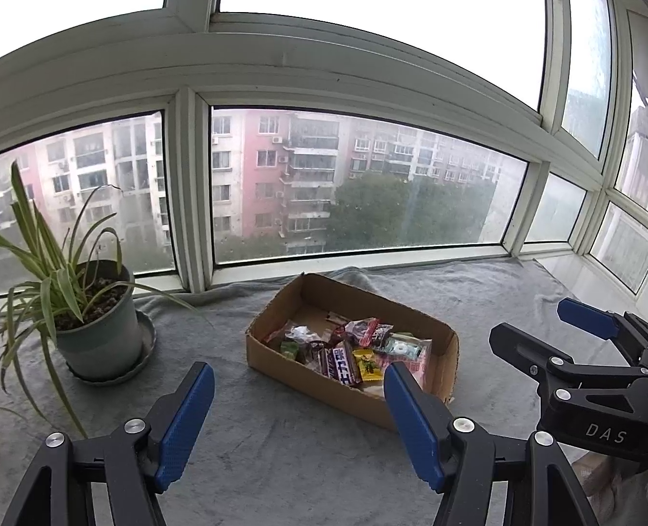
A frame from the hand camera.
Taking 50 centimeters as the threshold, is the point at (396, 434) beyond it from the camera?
No.
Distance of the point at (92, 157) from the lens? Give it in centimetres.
Maybe 32.9 centimeters.
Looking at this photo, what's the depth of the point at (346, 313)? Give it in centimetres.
Maybe 47.2 centimeters.
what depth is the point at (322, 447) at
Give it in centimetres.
Estimated at 28.8 centimeters.
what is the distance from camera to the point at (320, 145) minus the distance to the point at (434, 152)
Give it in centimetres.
Around -8.8 centimeters, I think.
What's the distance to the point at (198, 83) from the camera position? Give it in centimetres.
I'd say 30.1 centimeters.
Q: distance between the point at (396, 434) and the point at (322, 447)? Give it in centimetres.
They're about 9.4 centimeters apart.
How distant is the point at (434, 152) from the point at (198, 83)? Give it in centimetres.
Around 46.9 centimeters, point to point.
